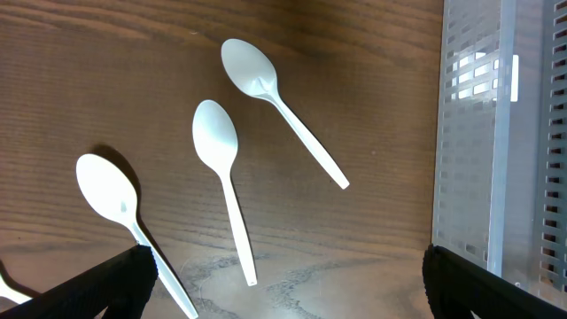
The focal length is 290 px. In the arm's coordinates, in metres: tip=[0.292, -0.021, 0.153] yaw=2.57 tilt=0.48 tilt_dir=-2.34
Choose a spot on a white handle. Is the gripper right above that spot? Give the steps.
White handle: pixel (235, 216)
Where the gripper would land: (266, 199)
Error right in the image ≈ -0.027 m
Error up in the image ≈ -0.015 m
Image right, in the arm's axes = (cos(yaw), sin(yaw)) = (cos(2.57), sin(2.57)) = (-0.841, 0.541)
Image up, in the arm's axes = (-sin(yaw), cos(yaw)) = (-0.541, -0.841)
Move = error right · image right + error up · image up = -0.027 · (-0.841, 0.541) + (-0.015) · (-0.541, -0.841) = (0.031, -0.002) m
Target = tip + move = (0.292, -0.021) + (0.031, -0.002) = (0.323, -0.023) m
Length of the move = √(0.031² + (-0.002)²) = 0.031 m
Lined up (within 0.02 m)? 0.031 ≥ 0.02, so no
